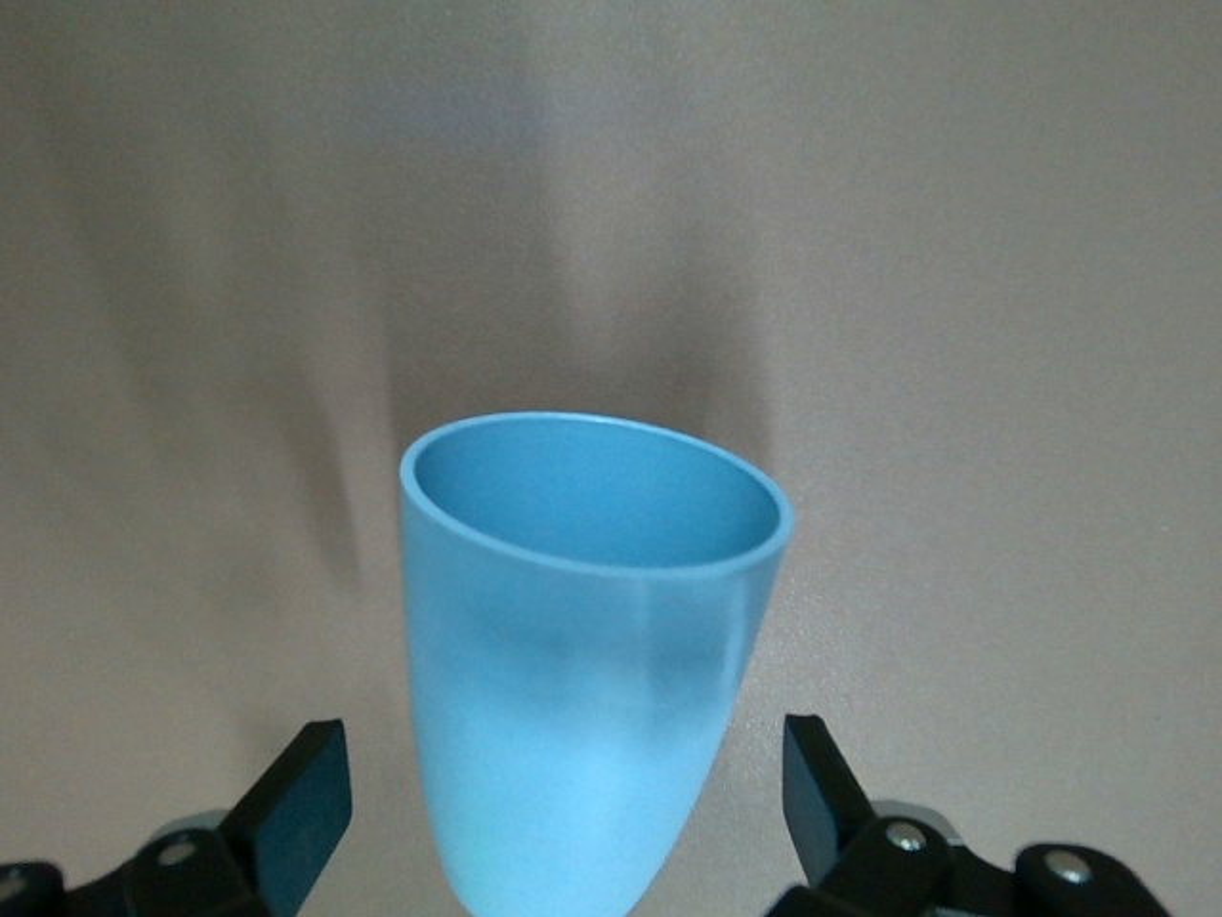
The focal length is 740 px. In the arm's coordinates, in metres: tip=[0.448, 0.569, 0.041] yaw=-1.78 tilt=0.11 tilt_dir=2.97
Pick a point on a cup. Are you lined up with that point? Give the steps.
Cup: at (545, 686)
Going straight down, the gripper lands at: (567, 730)
Error right in the image ≈ -0.002 m
Error up in the image ≈ 0.031 m
Image right, in the arm's axes = (cos(yaw), sin(yaw)) = (cos(-1.78), sin(-1.78)) = (-0.208, -0.978)
Image up, in the arm's axes = (-sin(yaw), cos(yaw)) = (0.978, -0.208)
Move = error right × image right + error up × image up = -0.002 × (-0.208, -0.978) + 0.031 × (0.978, -0.208) = (0.031, -0.004) m
New position = tip + move = (0.448, 0.569) + (0.031, -0.004) = (0.479, 0.565) m
Distance to move = √(0.031² + (-0.004)²) = 0.031 m
Lined up (within 0.02 m)? 0.031 ≥ 0.02, so no
